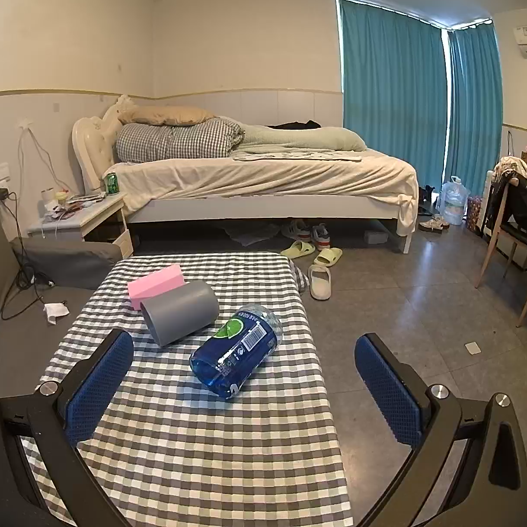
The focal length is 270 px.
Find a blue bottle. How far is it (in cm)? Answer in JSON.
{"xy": [237, 350], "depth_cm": 27.5}
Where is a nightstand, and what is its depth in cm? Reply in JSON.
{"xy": [81, 220], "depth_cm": 102.5}
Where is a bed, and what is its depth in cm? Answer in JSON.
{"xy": [267, 181], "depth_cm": 143.9}
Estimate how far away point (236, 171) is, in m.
1.432
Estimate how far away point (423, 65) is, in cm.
210.4
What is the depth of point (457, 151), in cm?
242.2
